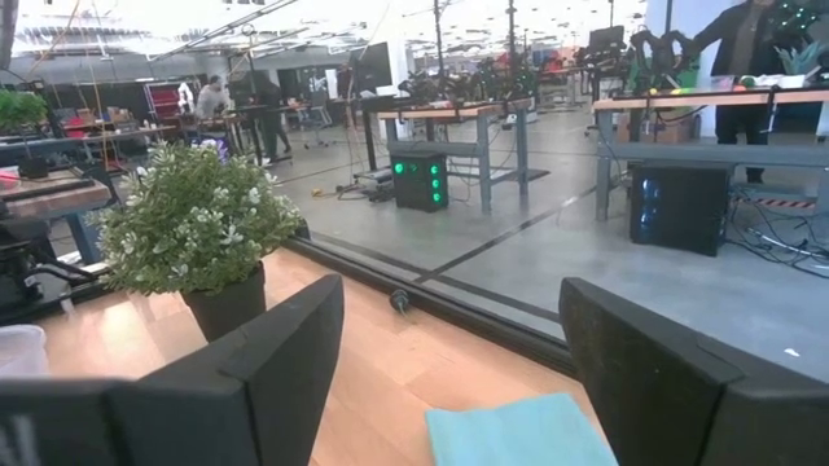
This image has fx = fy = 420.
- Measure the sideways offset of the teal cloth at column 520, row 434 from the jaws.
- 2.5 inches to the right.
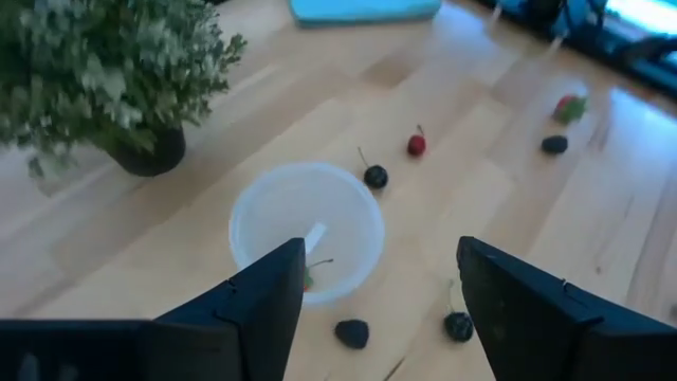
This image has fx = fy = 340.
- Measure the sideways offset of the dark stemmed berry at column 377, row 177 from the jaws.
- 1.0 inches to the right.
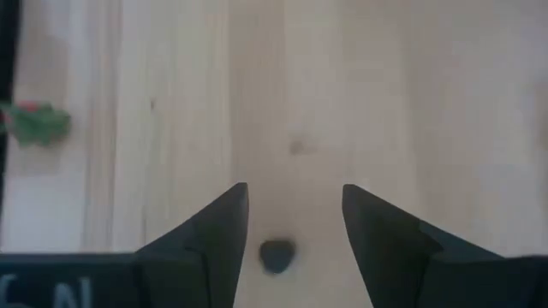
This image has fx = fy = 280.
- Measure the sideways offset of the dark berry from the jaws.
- 0.3 inches to the left.
